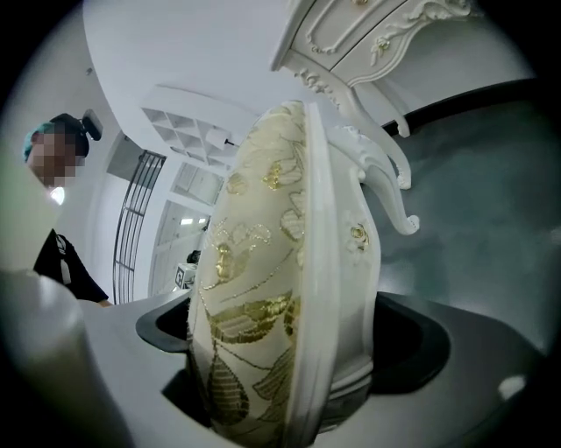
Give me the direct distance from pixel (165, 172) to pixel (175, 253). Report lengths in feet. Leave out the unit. 8.7
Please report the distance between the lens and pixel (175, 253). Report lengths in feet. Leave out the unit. 12.1
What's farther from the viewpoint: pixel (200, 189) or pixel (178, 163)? pixel (200, 189)
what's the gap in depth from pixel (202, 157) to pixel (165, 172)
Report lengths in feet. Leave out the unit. 3.1
